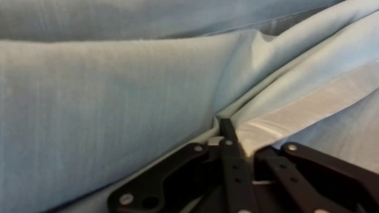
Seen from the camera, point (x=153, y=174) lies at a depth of 3.9 in.
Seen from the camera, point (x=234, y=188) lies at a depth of 3.2 in.
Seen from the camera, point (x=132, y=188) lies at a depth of 3.6 in.
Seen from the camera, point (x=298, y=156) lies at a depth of 4.4 in.
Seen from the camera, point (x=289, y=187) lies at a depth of 3.3 in.
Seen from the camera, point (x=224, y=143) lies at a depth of 4.9 in.
